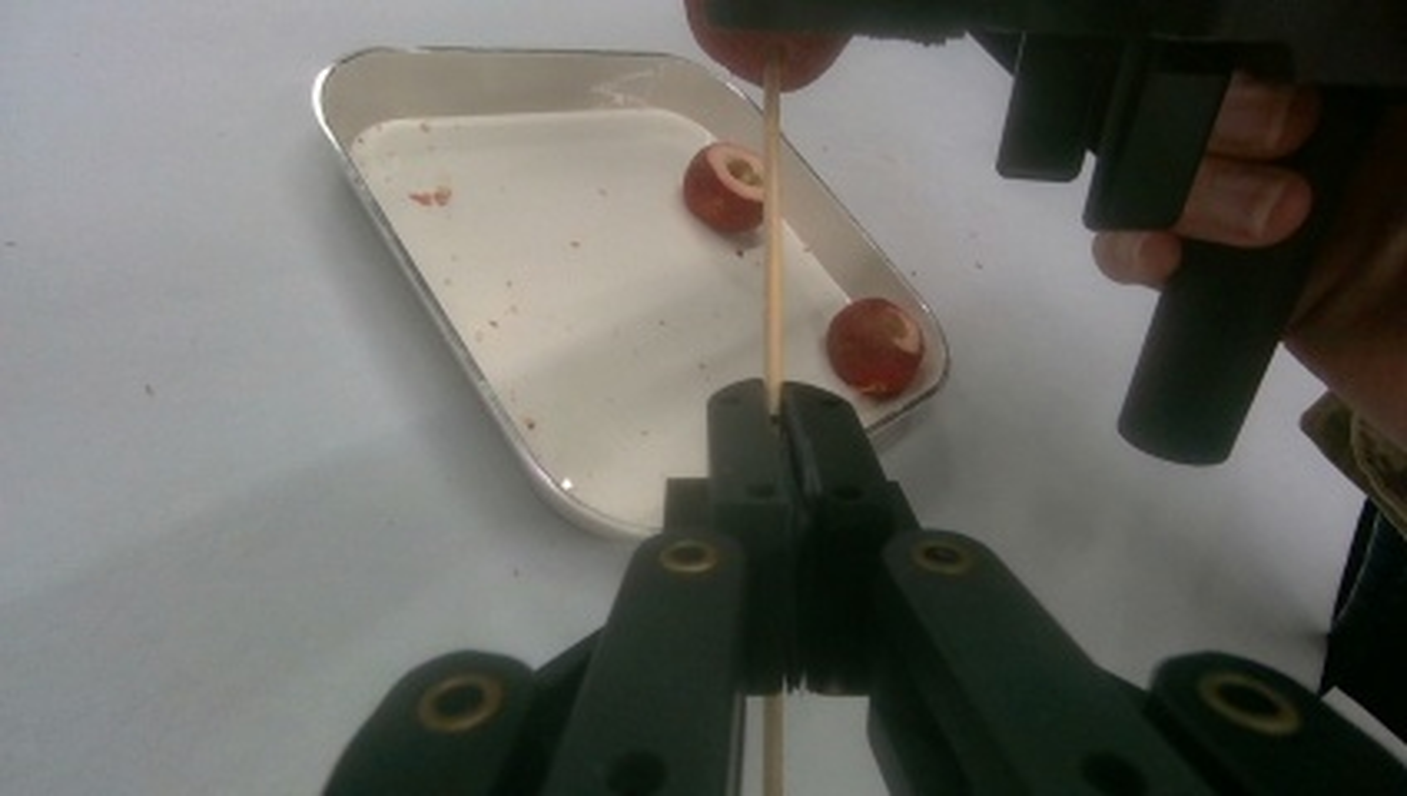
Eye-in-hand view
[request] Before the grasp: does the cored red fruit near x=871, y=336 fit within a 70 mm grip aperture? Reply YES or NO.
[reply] YES
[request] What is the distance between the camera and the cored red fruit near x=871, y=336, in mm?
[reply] Close to 212 mm.
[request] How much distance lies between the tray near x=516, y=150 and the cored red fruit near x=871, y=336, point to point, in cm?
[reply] It comes to 11.8 cm.
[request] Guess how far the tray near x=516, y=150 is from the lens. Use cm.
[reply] Around 21.2 cm.
